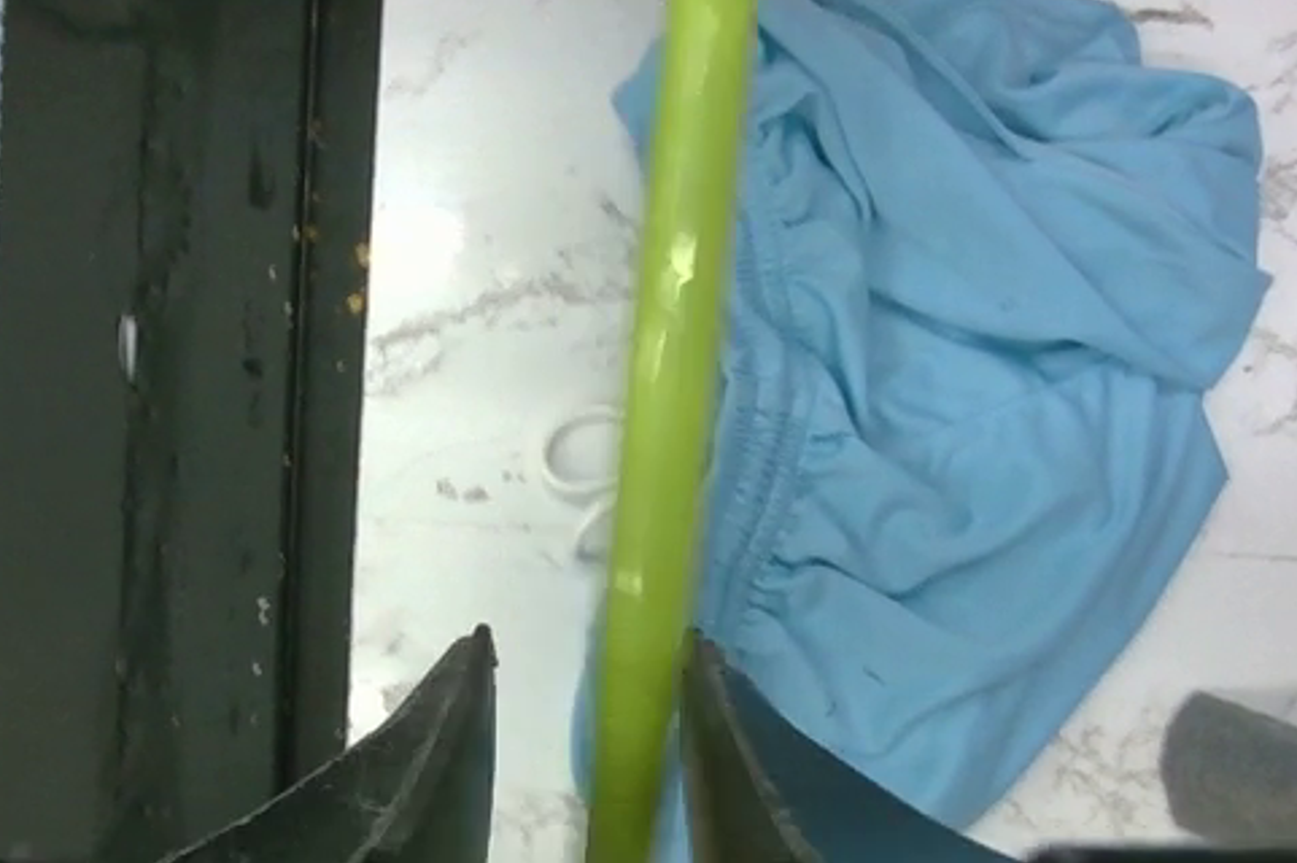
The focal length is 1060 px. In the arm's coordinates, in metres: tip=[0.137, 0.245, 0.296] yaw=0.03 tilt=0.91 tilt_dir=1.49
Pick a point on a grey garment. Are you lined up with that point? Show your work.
Grey garment: pixel (1249, 780)
Spot straight below the gripper: (588, 672)
Error right in the image ≈ 0.298 m
Error up in the image ≈ -0.075 m
Image right, in the arm's axes = (cos(yaw), sin(yaw)) = (cos(0.03), sin(0.03)) = (1.000, 0.030)
Image up, in the arm's axes = (-sin(yaw), cos(yaw)) = (-0.030, 1.000)
Move = error right × image right + error up × image up = 0.298 × (1.000, 0.030) + (-0.075) × (-0.030, 1.000) = (0.300, -0.066) m
New position = tip + move = (0.137, 0.245) + (0.300, -0.066) = (0.437, 0.179) m
Length of the move = √(0.300² + (-0.066)²) = 0.307 m
Lined up (within 0.02 m)? 0.307 ≥ 0.02, so no
